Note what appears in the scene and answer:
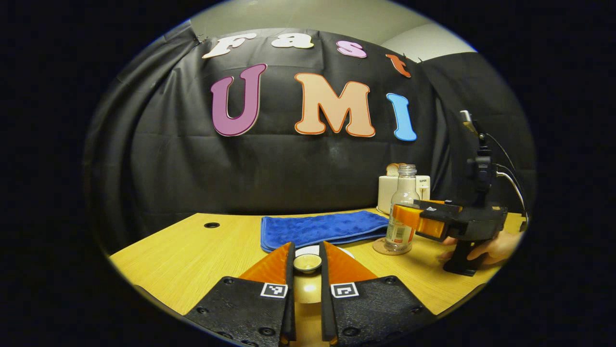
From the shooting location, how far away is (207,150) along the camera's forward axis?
49.6 cm

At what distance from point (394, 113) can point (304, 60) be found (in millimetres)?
516

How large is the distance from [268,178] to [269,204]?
11.3 cm

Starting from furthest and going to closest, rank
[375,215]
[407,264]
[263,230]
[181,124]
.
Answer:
1. [181,124]
2. [375,215]
3. [263,230]
4. [407,264]

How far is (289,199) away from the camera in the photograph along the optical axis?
1.879 feet

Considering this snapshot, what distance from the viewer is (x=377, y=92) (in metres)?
0.588

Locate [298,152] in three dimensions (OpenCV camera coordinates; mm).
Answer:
(-31, -103, 551)

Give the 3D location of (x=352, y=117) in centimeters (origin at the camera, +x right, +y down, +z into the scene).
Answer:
(18.8, -27.7, 56.7)

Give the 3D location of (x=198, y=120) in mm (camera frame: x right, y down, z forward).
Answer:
(-439, -260, 476)

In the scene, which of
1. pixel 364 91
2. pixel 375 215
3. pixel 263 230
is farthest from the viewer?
pixel 364 91

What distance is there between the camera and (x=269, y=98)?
1.674 ft

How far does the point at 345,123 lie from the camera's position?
1.860 ft

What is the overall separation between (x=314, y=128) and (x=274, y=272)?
1.759 ft

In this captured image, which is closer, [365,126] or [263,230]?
[263,230]

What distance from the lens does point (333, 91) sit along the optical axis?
54.6 cm

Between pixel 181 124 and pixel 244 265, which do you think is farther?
pixel 181 124

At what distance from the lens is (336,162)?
0.577 metres

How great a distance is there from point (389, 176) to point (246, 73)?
0.712 m

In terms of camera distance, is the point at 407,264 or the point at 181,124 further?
the point at 181,124

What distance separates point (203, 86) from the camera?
45.8cm

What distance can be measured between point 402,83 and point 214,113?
1007 millimetres

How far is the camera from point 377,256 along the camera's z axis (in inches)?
9.46

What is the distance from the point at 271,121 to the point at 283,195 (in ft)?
1.038
